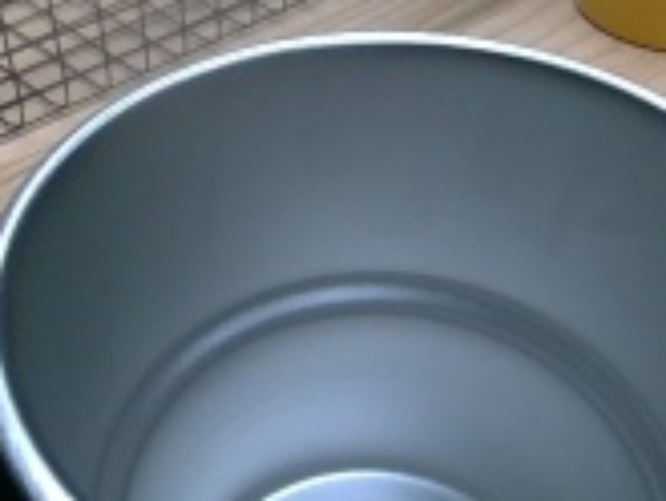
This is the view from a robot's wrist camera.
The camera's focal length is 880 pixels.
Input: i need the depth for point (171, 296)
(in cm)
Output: 9.9
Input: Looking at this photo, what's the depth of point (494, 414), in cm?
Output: 12.5
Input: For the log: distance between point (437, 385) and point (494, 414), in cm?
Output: 0.9
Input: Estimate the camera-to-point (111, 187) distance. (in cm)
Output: 8.4
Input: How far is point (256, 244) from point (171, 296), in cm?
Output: 1.2
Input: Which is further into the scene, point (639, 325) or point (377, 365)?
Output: point (377, 365)
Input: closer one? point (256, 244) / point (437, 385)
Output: point (256, 244)
